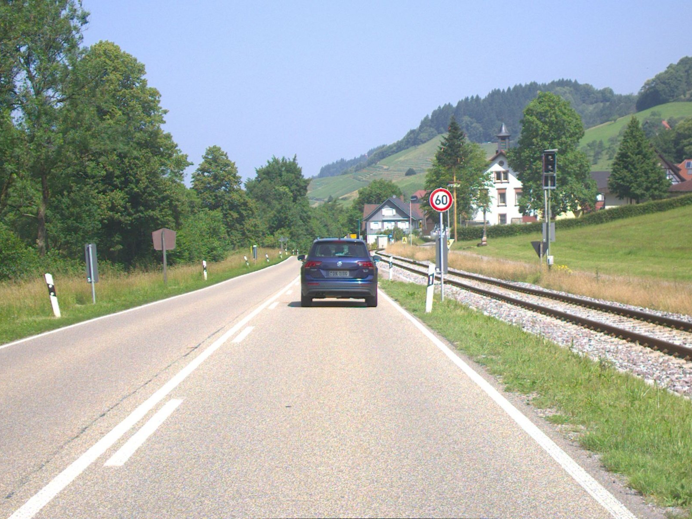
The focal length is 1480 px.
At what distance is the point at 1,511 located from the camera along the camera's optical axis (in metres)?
8.51

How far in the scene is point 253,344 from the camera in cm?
2310

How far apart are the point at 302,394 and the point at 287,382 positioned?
1.28 metres

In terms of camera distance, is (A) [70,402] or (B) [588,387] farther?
(B) [588,387]

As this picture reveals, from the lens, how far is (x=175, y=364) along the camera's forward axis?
754 inches

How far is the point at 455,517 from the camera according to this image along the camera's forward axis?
336 inches

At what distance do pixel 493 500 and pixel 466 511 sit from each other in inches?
17.6

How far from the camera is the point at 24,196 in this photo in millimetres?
78683

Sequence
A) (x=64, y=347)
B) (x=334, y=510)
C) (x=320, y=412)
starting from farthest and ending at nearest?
(x=64, y=347) > (x=320, y=412) > (x=334, y=510)

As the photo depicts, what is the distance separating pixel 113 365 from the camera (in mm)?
19448

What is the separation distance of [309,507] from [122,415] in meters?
5.05

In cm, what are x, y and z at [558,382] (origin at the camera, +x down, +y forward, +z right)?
(137, 1660, 238)

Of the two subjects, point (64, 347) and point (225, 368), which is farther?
point (64, 347)

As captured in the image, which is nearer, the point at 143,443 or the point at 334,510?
the point at 334,510

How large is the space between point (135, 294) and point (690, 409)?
31131 mm

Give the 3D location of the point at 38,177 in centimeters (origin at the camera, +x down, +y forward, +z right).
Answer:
(-430, 7888, -1632)

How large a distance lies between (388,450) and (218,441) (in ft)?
4.71

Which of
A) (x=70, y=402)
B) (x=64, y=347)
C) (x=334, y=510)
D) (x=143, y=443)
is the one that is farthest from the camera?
(x=64, y=347)

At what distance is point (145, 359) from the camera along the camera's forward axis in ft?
66.7

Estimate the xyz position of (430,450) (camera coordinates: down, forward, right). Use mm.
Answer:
(1439, 11259, 640)

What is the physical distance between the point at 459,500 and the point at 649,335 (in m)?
19.8

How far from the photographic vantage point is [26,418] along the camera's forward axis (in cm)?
1327

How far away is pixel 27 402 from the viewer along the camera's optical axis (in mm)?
14676
